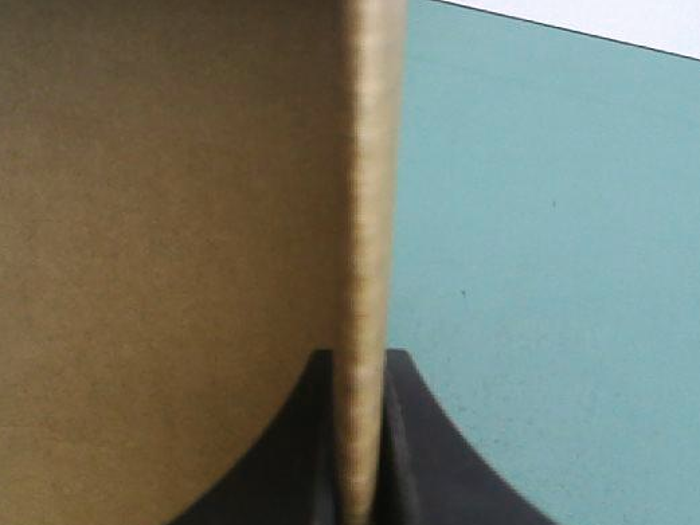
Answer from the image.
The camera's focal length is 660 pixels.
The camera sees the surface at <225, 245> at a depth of 16.5 centimetres.
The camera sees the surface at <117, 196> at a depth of 16.4 centimetres.
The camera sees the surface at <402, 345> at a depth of 40.8 centimetres.
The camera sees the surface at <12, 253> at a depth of 17.0 centimetres.
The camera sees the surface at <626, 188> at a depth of 44.3 centimetres.
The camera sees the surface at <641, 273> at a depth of 42.5 centimetres.
